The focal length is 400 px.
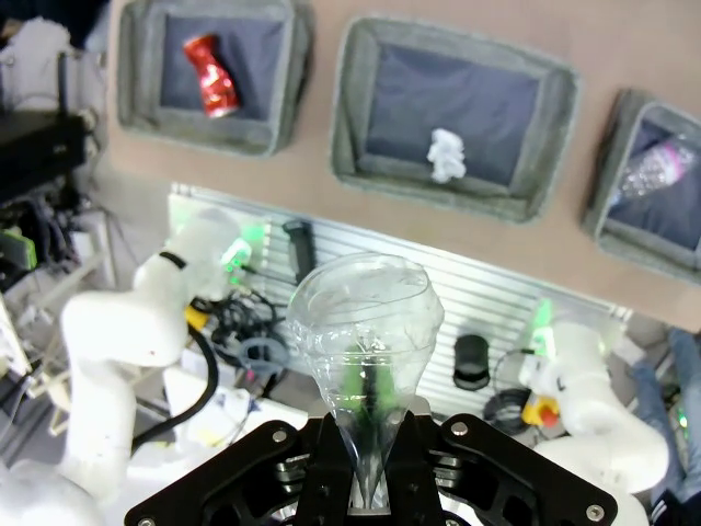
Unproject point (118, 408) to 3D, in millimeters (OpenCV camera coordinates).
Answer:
(-367, 217, 546)

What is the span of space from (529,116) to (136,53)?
598 mm

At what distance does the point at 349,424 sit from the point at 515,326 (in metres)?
0.80

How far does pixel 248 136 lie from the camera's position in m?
0.57

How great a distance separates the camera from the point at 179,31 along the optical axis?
1.671ft

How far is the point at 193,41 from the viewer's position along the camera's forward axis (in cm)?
47.3

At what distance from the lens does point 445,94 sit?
1.591 ft

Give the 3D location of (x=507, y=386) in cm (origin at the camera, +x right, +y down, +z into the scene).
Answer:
(39.2, 27.8, 90.4)

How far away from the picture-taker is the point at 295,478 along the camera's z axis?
0.10 meters

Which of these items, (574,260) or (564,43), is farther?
(574,260)

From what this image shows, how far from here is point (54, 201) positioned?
197.2 cm

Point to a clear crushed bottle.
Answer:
(362, 319)

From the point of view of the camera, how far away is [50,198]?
77.48 inches

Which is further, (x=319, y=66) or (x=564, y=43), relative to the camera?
(x=319, y=66)

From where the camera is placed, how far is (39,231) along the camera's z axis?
214.0 cm

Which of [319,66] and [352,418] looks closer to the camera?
[352,418]

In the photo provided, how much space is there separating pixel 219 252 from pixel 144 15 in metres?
0.48

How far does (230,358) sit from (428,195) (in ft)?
2.48
